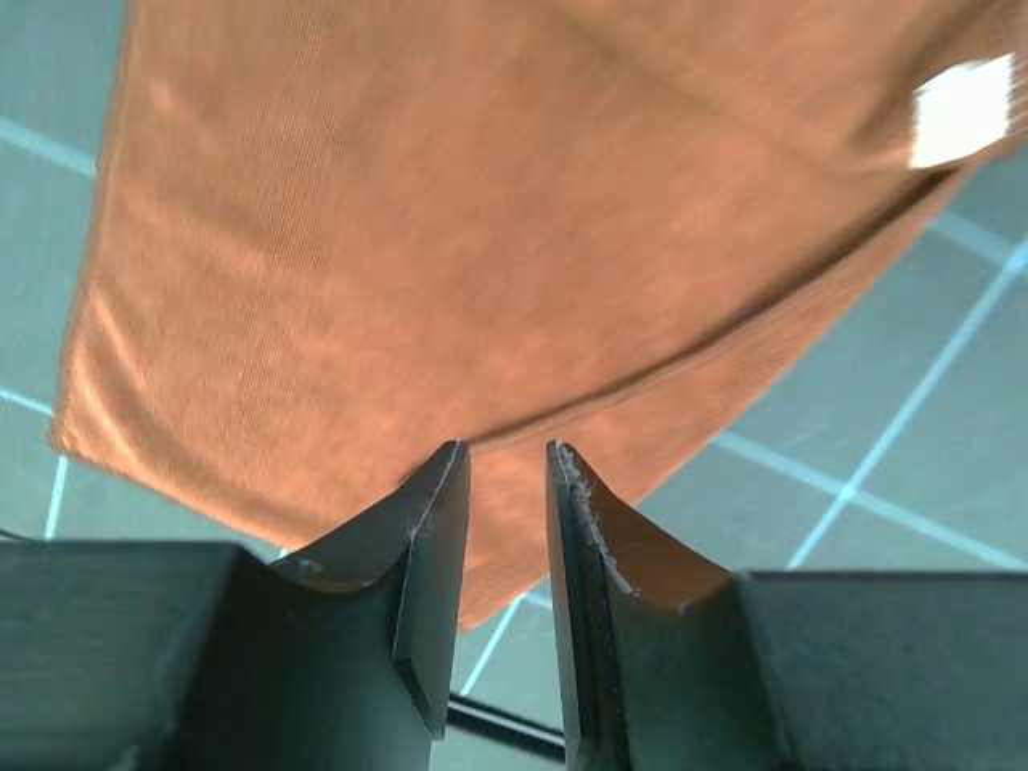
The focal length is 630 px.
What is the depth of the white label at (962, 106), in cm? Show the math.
Physical size ≈ 3.0 cm
Endpoints: (962, 65), (962, 158)
Size in pixels = 158 - 65 = 93 px
Distance = focal length × physical size / size in pixels = 630 × 3.0 / 93 = 20.3 cm
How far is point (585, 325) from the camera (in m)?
0.247
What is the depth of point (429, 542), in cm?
8.8
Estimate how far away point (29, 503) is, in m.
0.288
